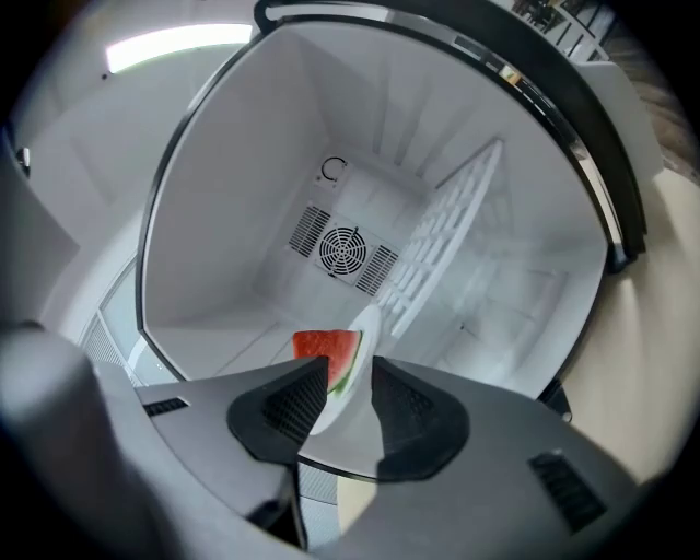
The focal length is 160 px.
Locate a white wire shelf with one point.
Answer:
(448, 253)

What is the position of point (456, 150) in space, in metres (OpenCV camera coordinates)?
(0.123, -0.149, 0.142)

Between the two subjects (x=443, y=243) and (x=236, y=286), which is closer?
(x=443, y=243)

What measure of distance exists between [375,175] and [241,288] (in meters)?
0.320

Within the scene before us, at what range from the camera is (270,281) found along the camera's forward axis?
0.311m

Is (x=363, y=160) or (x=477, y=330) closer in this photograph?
(x=477, y=330)

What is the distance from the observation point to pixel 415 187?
0.848 ft

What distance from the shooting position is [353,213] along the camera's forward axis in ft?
0.917

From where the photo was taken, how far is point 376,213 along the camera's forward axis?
277mm

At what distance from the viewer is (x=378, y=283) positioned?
0.976 ft

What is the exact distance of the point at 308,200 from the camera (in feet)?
0.920

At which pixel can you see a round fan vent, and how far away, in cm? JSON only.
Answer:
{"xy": [343, 253], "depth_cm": 28.8}

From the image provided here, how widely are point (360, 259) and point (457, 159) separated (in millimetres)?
209

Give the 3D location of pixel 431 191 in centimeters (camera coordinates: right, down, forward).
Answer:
(14.1, -15.1, 24.9)

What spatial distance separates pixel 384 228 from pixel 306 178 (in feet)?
0.552

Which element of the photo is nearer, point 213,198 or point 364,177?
point 213,198

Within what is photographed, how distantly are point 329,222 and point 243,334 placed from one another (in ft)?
0.770

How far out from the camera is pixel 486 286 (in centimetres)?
24.7

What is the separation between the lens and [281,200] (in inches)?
10.23
